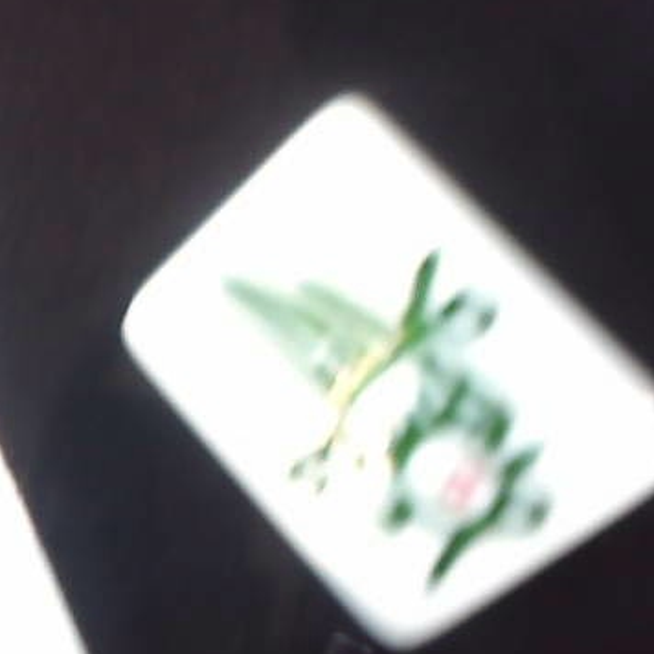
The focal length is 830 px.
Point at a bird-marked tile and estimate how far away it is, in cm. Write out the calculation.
Position in the image: (406, 372)
Opposite edges: (220, 207), (557, 553)
Size in pixels = √((557 - 220)² + (553 - 207)²) = 483 px
Actual size ≈ 4.2 cm
Depth = focal length · actual size / size in pixels = 830 · 4.2 / 483 = 7.2 cm
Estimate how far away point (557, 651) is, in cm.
9.1
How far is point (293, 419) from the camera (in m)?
0.076
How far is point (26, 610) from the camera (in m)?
0.121
